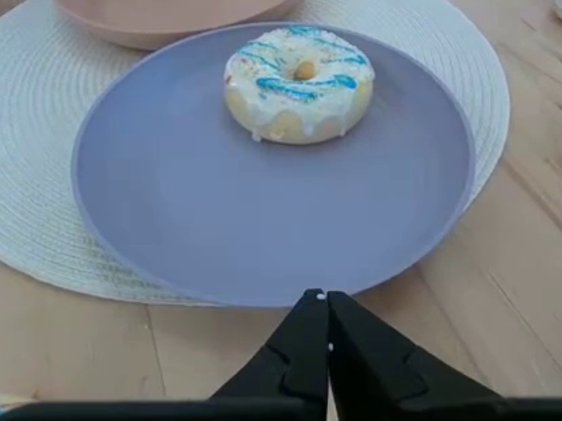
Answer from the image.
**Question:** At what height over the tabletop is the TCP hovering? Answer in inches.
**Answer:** 2.9 inches

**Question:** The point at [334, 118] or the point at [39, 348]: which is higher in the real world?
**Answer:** The point at [334, 118]

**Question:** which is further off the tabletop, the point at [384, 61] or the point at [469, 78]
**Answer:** The point at [384, 61]

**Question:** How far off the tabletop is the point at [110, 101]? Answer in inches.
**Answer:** 1.0 inches

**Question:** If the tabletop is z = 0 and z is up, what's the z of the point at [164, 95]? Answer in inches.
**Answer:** 0.6 inches

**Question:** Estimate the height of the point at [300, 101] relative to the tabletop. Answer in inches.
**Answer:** 1.3 inches

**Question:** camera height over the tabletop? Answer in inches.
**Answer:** 6.9 inches

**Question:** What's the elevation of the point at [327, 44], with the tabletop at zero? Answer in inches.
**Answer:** 1.4 inches

